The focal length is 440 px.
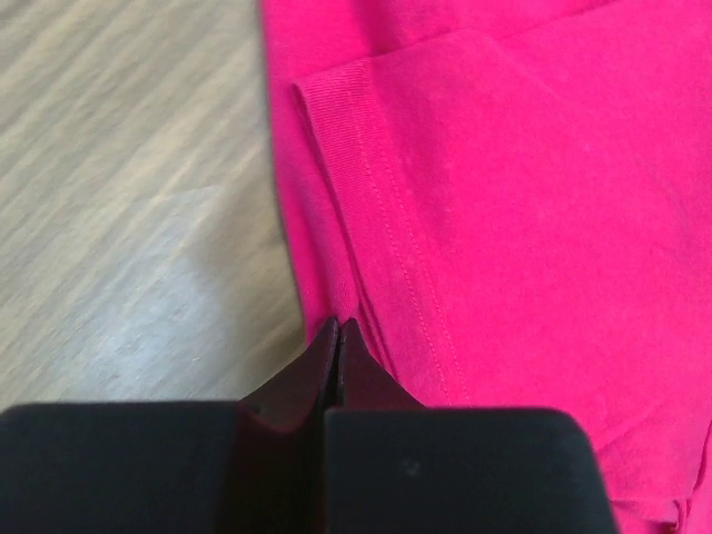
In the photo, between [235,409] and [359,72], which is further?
[359,72]

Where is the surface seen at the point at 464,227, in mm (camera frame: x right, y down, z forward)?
(36, -15, 149)

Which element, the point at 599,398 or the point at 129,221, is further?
the point at 599,398

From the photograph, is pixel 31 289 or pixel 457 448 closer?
pixel 457 448

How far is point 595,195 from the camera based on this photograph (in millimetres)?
156

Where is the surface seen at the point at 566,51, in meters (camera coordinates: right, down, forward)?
(0.072, -0.076, 0.148)

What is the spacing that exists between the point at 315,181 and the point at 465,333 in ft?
0.24

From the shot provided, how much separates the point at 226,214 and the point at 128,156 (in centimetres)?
3.3

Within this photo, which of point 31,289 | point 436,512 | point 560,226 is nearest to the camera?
point 436,512

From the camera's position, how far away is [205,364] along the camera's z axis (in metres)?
0.14

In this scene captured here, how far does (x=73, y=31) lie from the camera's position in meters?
0.12

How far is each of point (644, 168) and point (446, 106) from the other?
81 mm

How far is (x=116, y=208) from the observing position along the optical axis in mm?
131

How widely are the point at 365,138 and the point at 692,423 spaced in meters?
0.18

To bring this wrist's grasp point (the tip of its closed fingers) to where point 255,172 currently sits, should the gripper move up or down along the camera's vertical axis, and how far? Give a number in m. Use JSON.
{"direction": "up", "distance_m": 0.050}

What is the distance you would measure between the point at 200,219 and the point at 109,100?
0.138 feet

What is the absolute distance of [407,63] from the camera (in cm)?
13.8

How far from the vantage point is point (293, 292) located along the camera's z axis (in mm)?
146

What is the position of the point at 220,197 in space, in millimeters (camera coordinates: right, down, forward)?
(-43, -24, 137)

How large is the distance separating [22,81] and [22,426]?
0.13 meters

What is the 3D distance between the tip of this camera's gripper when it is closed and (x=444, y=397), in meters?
0.04

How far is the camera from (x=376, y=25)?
136mm

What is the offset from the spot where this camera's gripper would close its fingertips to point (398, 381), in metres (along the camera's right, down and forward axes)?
(0.020, 0.019, 0.000)

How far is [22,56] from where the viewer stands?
12.0 cm

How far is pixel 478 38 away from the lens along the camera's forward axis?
140mm

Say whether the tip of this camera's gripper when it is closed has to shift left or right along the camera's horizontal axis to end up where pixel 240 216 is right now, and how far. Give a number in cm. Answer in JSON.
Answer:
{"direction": "left", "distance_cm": 3.1}

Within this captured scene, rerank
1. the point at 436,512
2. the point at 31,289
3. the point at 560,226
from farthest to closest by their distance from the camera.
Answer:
the point at 560,226
the point at 31,289
the point at 436,512
